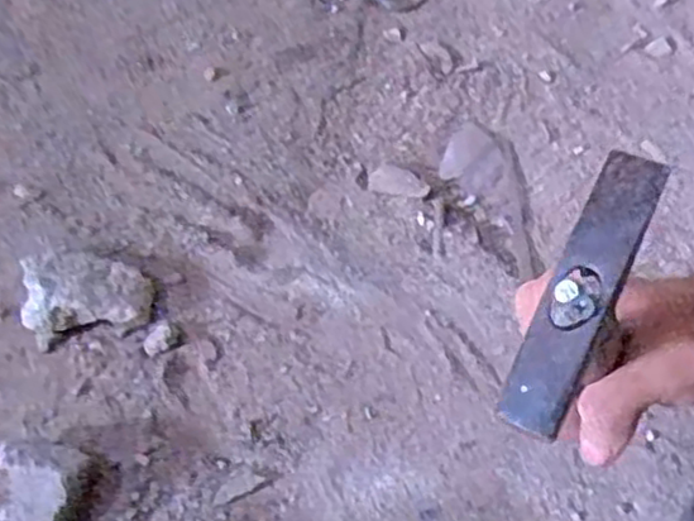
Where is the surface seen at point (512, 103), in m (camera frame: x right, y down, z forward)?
(0.123, -0.116, 0.645)

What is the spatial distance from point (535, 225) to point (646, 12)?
23.1 cm

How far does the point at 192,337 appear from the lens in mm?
545

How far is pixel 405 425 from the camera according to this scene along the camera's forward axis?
0.509 meters

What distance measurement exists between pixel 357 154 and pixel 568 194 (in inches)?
5.95

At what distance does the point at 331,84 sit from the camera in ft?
2.199

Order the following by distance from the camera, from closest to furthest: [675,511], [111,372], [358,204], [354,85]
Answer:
[675,511]
[111,372]
[358,204]
[354,85]

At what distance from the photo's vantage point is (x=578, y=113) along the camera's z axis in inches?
25.08

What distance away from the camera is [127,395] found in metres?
0.528

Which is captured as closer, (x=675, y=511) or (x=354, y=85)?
(x=675, y=511)

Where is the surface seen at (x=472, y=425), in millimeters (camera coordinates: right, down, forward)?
(74, 97, 509)

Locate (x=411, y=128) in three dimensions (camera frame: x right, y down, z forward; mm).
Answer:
(47, -97, 640)

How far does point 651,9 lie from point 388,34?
209mm

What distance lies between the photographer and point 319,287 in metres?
0.563

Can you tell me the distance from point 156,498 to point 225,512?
0.136ft

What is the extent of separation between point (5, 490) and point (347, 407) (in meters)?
0.195

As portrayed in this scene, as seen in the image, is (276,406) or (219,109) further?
(219,109)

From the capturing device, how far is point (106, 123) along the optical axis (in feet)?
2.142

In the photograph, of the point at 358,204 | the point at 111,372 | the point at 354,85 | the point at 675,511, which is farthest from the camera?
the point at 354,85

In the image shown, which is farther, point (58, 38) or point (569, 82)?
point (58, 38)

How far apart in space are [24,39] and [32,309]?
0.927 ft

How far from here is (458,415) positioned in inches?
20.16

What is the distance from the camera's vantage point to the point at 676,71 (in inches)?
25.88
